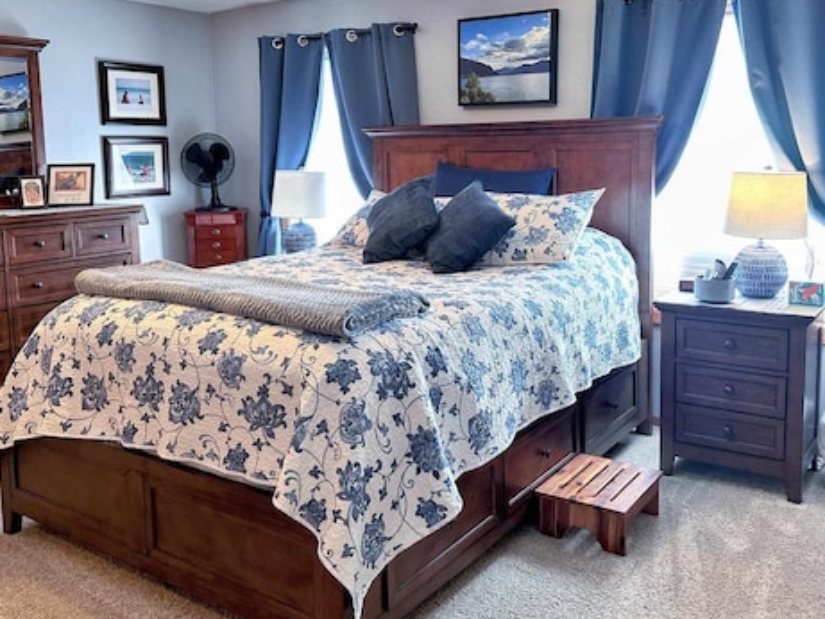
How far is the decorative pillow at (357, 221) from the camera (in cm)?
396.9
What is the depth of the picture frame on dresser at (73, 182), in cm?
442.6
